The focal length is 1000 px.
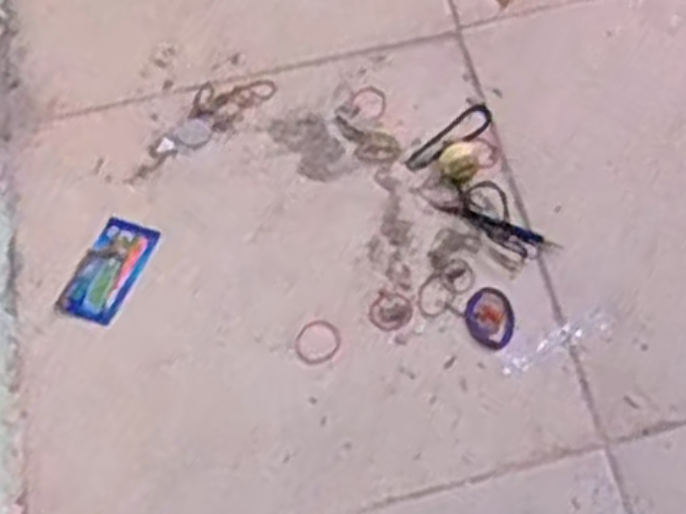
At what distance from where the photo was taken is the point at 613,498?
0.655 meters

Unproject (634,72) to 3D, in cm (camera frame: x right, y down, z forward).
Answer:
(25.5, -16.1, 84.5)

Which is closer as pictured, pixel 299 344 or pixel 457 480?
pixel 457 480

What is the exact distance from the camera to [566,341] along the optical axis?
0.719 meters

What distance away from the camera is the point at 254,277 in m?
0.788

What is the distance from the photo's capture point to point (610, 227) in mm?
779

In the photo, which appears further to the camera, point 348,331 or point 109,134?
point 109,134

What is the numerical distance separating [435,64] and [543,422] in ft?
1.115

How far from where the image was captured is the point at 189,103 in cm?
88.3

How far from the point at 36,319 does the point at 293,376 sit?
0.202 metres

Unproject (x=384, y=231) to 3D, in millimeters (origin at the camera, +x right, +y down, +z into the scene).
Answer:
(34, -20, 793)

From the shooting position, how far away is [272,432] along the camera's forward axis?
28.44 inches

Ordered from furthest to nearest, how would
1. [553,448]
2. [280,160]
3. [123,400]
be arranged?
[280,160] → [123,400] → [553,448]

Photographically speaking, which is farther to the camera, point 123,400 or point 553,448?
point 123,400

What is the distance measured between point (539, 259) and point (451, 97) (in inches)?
6.87

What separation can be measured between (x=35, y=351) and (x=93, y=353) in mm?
42

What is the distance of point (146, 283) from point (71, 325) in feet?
0.202

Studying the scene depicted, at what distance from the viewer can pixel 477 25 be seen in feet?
2.919

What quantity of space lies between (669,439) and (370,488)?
20.7cm

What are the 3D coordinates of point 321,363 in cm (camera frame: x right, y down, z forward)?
(-1.4, 7.7, 74.4)

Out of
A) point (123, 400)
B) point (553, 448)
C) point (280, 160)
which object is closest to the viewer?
point (553, 448)

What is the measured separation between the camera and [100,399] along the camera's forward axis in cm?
75.3

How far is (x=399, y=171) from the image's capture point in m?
0.818
